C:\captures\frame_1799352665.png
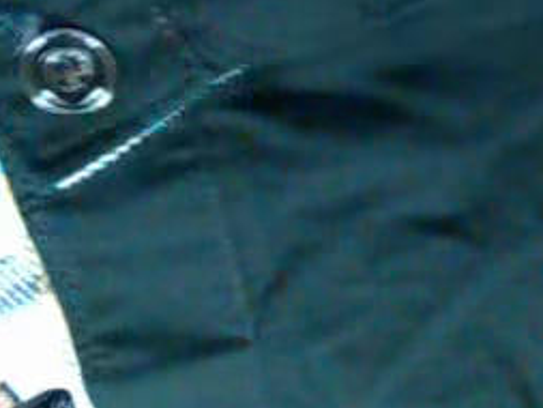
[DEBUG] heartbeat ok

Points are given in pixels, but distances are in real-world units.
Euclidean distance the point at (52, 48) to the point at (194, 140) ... 1.3 in
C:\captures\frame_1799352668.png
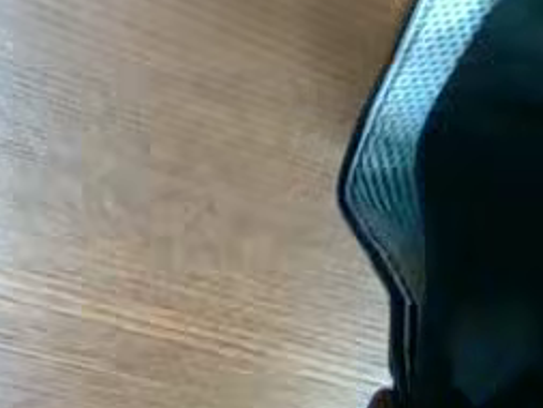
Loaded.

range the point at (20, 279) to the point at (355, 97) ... 3.2 in
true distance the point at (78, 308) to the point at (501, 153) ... 3.8 in
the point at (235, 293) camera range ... 6.1 in
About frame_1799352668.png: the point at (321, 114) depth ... 5.1 in
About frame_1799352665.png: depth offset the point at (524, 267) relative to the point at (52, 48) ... 0.9 in
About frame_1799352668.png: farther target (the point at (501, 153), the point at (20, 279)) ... the point at (20, 279)
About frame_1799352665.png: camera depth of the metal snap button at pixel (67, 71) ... 5.9 in
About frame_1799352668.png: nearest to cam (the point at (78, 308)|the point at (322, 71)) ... the point at (322, 71)
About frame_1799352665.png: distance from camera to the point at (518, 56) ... 5.7 in
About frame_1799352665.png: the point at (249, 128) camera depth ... 6.1 in
